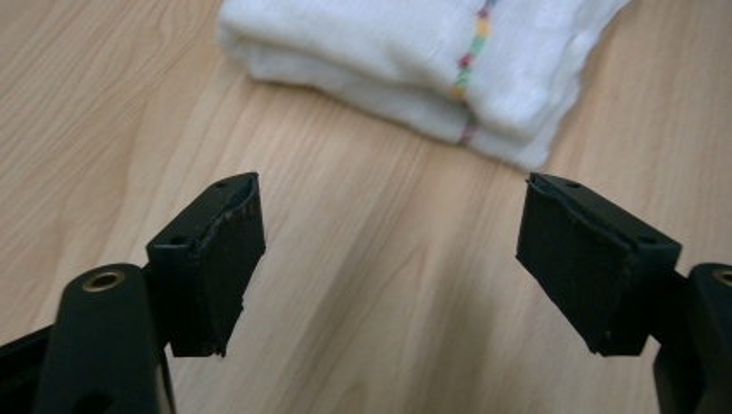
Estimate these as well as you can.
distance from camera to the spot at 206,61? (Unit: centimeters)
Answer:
17.3 cm
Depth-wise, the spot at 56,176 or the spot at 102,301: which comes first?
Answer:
the spot at 102,301
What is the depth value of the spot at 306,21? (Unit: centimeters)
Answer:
13.7 cm
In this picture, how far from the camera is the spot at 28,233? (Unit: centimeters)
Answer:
14.3 cm
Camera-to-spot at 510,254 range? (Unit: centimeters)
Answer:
12.9 cm
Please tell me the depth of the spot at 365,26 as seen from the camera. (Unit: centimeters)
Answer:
13.3 cm
